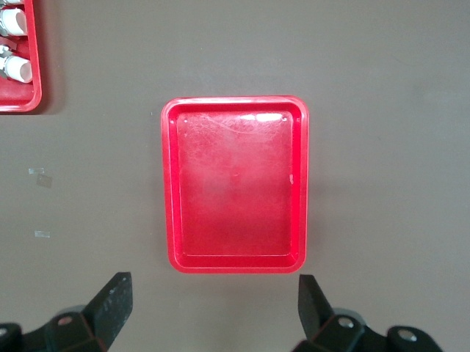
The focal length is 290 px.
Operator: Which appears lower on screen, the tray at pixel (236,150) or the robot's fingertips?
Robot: the robot's fingertips
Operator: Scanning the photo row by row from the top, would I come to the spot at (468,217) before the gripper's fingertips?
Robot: yes
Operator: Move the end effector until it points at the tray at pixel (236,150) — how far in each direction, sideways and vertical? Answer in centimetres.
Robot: right: 1.3, then up: 6.6
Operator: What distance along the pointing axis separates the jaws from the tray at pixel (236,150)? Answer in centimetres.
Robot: 38.6
